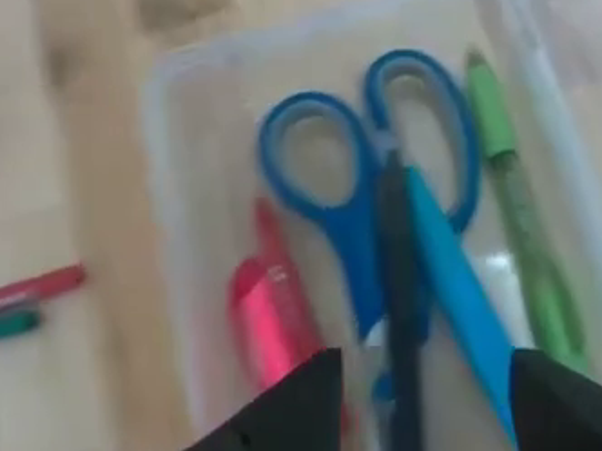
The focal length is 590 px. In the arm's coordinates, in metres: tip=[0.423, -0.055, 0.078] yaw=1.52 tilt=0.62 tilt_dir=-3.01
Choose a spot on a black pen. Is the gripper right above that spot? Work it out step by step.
Black pen: at (398, 305)
Spot straight below the gripper: (438, 393)
Error right in the image: about -0.011 m
Error up in the image: about 0.028 m
Image right, in the arm's axes = (cos(yaw), sin(yaw)) = (cos(1.52), sin(1.52)) = (0.051, 0.999)
Image up, in the arm's axes = (-sin(yaw), cos(yaw)) = (-0.999, 0.051)
Move = error right * image right + error up * image up = -0.011 * (0.051, 0.999) + 0.028 * (-0.999, 0.051) = (-0.029, -0.010) m
Goal = tip + move = (0.423, -0.055) + (-0.029, -0.010) = (0.394, -0.065) m
Distance to move = sqrt((-0.029)^2 + (-0.010)^2) = 0.031 m
Lined up (within 0.02 m)? 0.031 >= 0.02, so no
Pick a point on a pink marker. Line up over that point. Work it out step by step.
Pink marker: at (271, 310)
Spot straight below the gripper: (438, 393)
Error right in the image: about -0.054 m
Error up in the image: about 0.027 m
Image right, in the arm's axes = (cos(yaw), sin(yaw)) = (cos(1.52), sin(1.52)) = (0.051, 0.999)
Image up, in the arm's axes = (-sin(yaw), cos(yaw)) = (-0.999, 0.051)
Move = error right * image right + error up * image up = -0.054 * (0.051, 0.999) + 0.027 * (-0.999, 0.051) = (-0.030, -0.053) m
Goal = tip + move = (0.423, -0.055) + (-0.030, -0.053) = (0.393, -0.108) m
Distance to move = sqrt((-0.030)^2 + (-0.053)^2) = 0.061 m
Lined up before the move (within 0.02 m)? 0.061 >= 0.02, so no
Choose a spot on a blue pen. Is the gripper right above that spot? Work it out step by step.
Blue pen: at (452, 305)
Spot straight below the gripper: (438, 393)
Error right in the image: about 0.006 m
Error up in the image: about 0.026 m
Image right, in the arm's axes = (cos(yaw), sin(yaw)) = (cos(1.52), sin(1.52)) = (0.051, 0.999)
Image up, in the arm's axes = (-sin(yaw), cos(yaw)) = (-0.999, 0.051)
Move = error right * image right + error up * image up = 0.006 * (0.051, 0.999) + 0.026 * (-0.999, 0.051) = (-0.026, 0.007) m
Goal = tip + move = (0.423, -0.055) + (-0.026, 0.007) = (0.397, -0.048) m
Distance to move = sqrt((-0.026)^2 + 0.007^2) = 0.027 m
Lined up (within 0.02 m)? 0.027 >= 0.02, so no
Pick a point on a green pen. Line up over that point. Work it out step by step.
Green pen: at (524, 212)
Spot straight below the gripper: (438, 393)
Error right in the image: about 0.031 m
Error up in the image: about 0.061 m
Image right, in the arm's axes = (cos(yaw), sin(yaw)) = (cos(1.52), sin(1.52)) = (0.051, 0.999)
Image up, in the arm's axes = (-sin(yaw), cos(yaw)) = (-0.999, 0.051)
Move = error right * image right + error up * image up = 0.031 * (0.051, 0.999) + 0.061 * (-0.999, 0.051) = (-0.059, 0.034) m
Goal = tip + move = (0.423, -0.055) + (-0.059, 0.034) = (0.364, -0.021) m
Distance to move = sqrt((-0.059)^2 + 0.034^2) = 0.068 m
Lined up before the move (within 0.02 m)? 0.068 >= 0.02, so no
